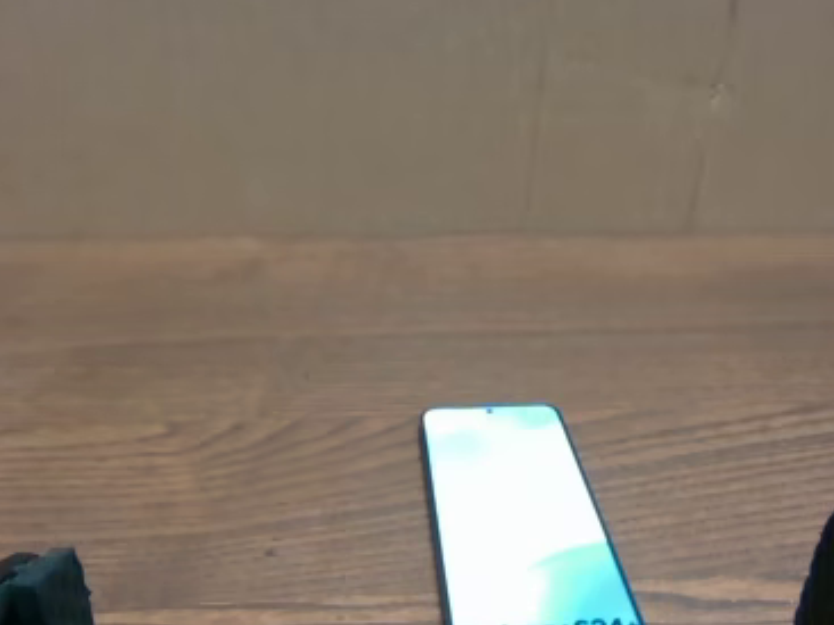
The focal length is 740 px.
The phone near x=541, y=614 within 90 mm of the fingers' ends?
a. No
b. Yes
a. No
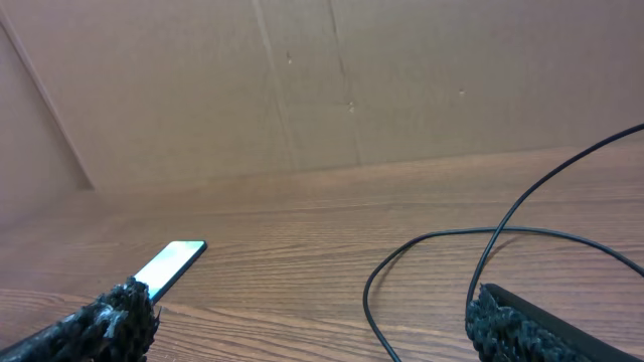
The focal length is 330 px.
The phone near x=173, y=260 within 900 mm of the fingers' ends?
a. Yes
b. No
a. Yes
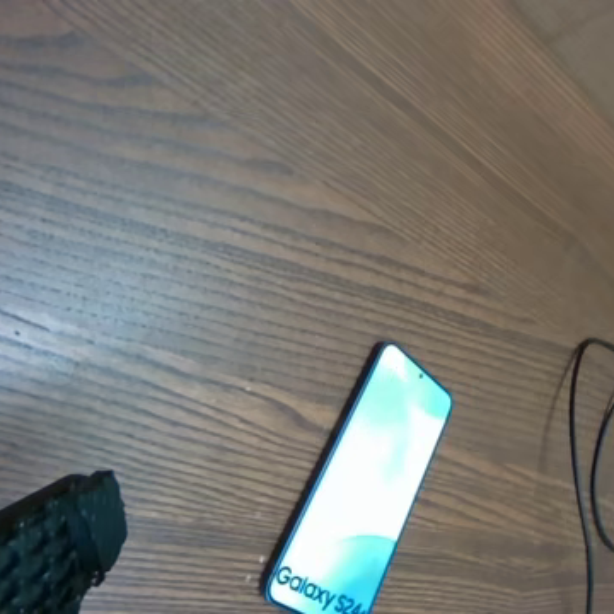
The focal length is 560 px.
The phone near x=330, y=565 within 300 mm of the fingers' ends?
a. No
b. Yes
b. Yes
